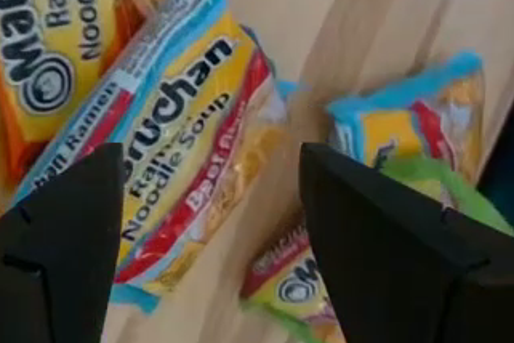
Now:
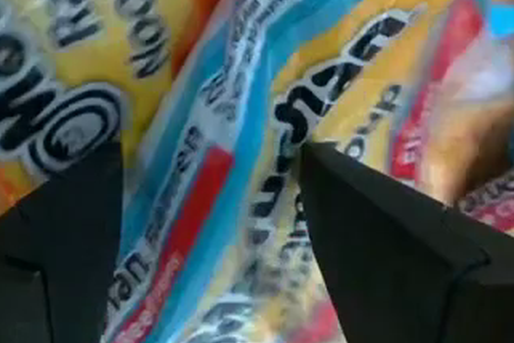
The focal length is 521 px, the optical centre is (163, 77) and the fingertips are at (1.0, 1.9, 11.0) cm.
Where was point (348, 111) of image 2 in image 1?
[202, 98]
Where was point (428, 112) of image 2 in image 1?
[239, 120]
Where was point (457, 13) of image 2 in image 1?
[256, 59]
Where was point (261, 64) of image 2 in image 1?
[161, 55]
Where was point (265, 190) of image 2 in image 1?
[144, 125]
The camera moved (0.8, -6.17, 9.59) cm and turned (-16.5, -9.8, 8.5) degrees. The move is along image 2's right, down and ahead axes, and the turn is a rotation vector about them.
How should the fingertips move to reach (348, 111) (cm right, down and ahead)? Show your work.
In image 1: (202, 98)
Lens distortion: small
Corrected for the turn = (202, 98) rotated by (16.5, 9.8, -8.5) degrees = (288, -70)
Parallax in y = -70 - 111 = -181 px
Pixels from centre = -70 - 77 = -147 px
Depth = (focal length * move down - pixels from centre * move ahead) / parallax = (521 * (-6.17) - (-147) * 9.59) / (-181) = (-3214.57 - (-1409.73)) / (-181) = -1804.84 / (-181) = 10.0 cm
Right of the camera = (x - centre x) * depth / focal length = (348 - 163) * 10.0 / 521 = 3.6 cm
Down from the camera = (y - centre y) * depth / focal length = (111 - 77) * 10.0 / 521 = 0.7 cm
Offset = (right, down, depth) - fingertips = (3.6, 0.7, 10.0) - (1.0, 1.9, 11.0) = (2.6, -1.2, -1.0) cm
Is that point where the fingertips would close? maybe
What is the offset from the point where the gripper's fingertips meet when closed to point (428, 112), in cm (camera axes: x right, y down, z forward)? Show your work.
In image 1: (239, 120)
Lens distortion: small
Corrected for the turn = (239, 120) rotated by (16.5, 9.8, -8.5) degrees = (331, -53)
Parallax in y = -53 - 112 = -165 px
Pixels from centre = -53 - 77 = -130 px
Depth = (focal length * move down - pixels from centre * move ahead) / parallax = (521 * (-6.17) - (-130) * 9.59) / (-165) = (-3214.57 - (-1246.7)) / (-165) = -1967.87 / (-165) = 11.9 cm
Right of the camera = (x - centre x) * depth / focal length = (428 - 163) * 11.9 / 521 = 6.1 cm
Down from the camera = (y - centre y) * depth / focal length = (112 - 77) * 11.9 / 521 = 0.8 cm
Offset = (right, down, depth) - fingertips = (6.1, 0.8, 11.9) - (1.0, 1.9, 11.0) = (5.1, -1.1, 0.9) cm
Is that point where the fingertips would close? no
